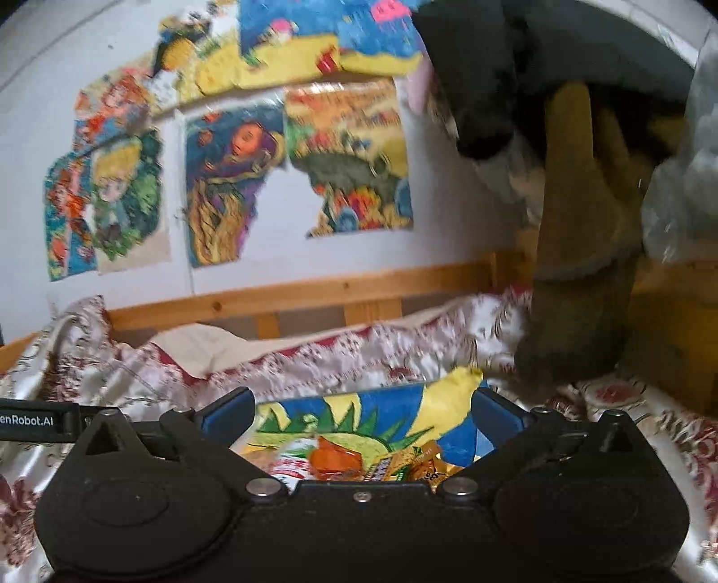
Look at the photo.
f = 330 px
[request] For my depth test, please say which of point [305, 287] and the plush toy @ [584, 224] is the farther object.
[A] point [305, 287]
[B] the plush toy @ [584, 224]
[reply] [A]
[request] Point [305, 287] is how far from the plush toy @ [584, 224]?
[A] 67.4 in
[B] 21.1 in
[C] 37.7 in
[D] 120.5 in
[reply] [B]
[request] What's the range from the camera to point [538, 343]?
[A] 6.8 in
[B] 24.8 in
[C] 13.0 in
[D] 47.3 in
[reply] [C]
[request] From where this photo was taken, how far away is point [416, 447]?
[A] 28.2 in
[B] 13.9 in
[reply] [B]
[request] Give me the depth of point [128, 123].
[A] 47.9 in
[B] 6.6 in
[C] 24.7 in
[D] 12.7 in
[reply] [C]
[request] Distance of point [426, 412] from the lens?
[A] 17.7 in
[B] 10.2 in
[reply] [A]
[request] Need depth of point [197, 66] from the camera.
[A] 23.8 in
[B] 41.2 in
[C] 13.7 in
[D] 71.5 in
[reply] [A]
